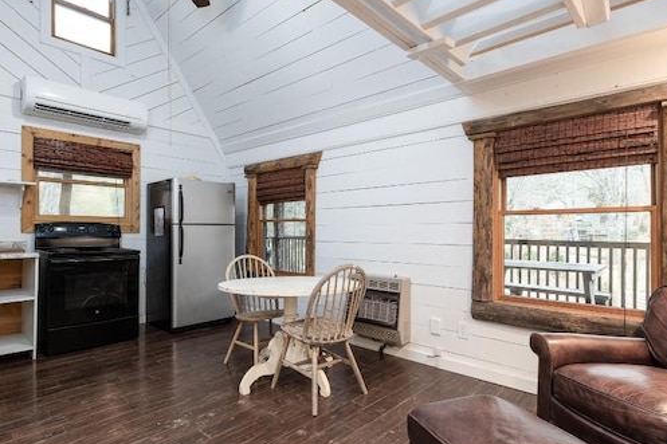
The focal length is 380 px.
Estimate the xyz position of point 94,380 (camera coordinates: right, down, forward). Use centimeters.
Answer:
(-180, 119, 278)

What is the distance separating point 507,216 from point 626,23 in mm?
1360

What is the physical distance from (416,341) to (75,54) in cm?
451

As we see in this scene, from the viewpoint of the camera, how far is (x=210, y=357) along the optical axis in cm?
330

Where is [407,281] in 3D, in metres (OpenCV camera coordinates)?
(0.64, 0.52, 3.34)

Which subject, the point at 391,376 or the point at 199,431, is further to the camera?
the point at 391,376

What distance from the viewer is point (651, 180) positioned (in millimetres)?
2432

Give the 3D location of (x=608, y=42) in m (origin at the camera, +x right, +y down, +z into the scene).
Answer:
(1.58, -1.04, 2.28)

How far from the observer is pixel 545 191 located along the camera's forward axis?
2851 mm

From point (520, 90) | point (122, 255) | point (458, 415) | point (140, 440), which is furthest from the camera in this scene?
point (122, 255)

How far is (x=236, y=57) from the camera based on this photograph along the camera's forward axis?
13.0 ft

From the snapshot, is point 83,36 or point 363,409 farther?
point 83,36

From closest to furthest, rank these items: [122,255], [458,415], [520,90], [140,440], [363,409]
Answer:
[458,415] < [140,440] < [363,409] < [520,90] < [122,255]

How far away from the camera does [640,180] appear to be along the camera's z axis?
2.47 metres

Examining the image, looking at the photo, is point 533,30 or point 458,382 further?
point 458,382

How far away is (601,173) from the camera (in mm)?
2619

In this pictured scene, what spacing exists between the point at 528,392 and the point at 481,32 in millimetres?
2388

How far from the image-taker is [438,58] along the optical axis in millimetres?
2466

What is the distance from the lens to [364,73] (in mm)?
3342

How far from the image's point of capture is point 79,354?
333 centimetres

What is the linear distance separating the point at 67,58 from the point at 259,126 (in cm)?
208

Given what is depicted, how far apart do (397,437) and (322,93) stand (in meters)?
2.99

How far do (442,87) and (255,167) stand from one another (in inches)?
100.0
